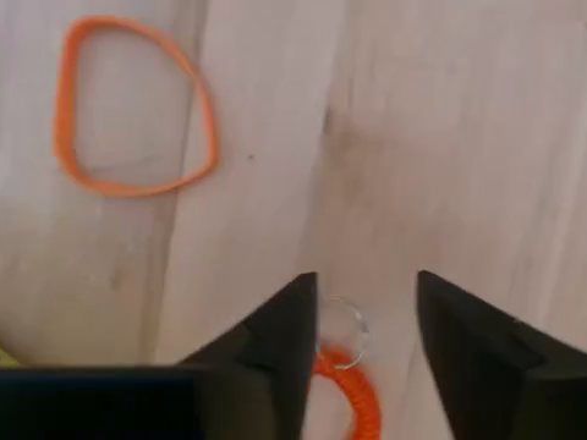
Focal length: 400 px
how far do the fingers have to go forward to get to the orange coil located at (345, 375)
2.0 cm

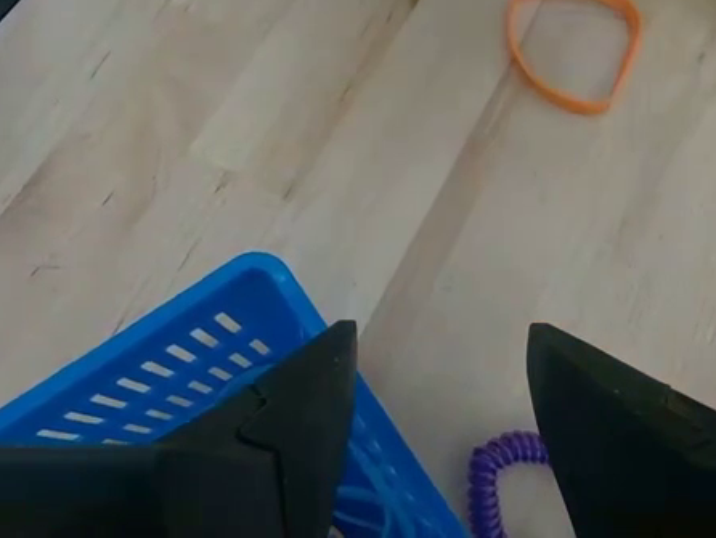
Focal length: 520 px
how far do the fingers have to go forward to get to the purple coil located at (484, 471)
3.3 cm

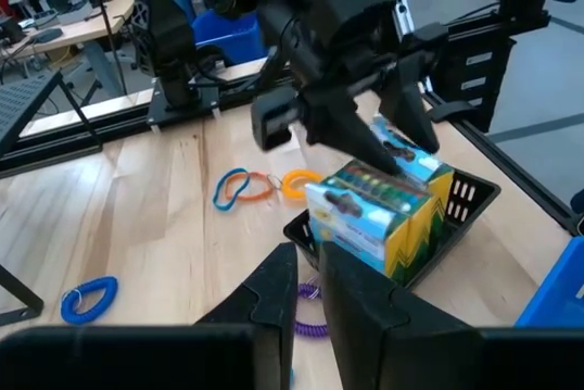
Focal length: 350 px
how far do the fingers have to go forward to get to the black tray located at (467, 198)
19.9 cm

